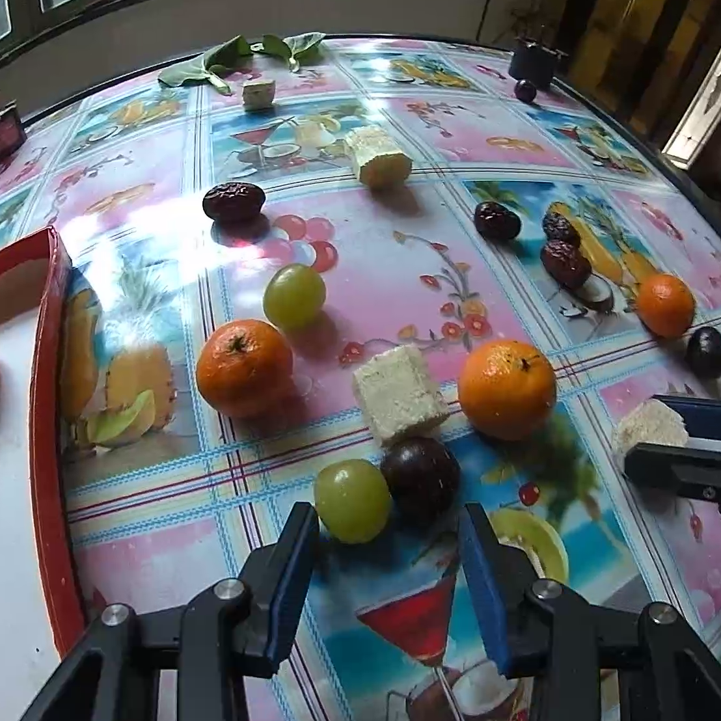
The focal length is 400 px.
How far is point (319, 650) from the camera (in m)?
0.110
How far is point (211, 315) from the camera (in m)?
0.154
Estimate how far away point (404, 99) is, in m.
0.268
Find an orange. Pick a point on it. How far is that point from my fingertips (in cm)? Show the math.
Where the fingertips would meet: at (387, 514), depth ≈ 13.1 cm
Orange: at (506, 382), depth ≈ 12.6 cm
Ahead = object depth - fingertip depth = 12.6 - 13.1 = -0.5 cm
Right of the fingertips ≈ 3.8 cm
Down from the fingertips ≈ -4.4 cm
Total distance = √(ahead² + right² + down²) = √((-0.5)² + 3.8² + (-4.4)²) = 5.8 cm
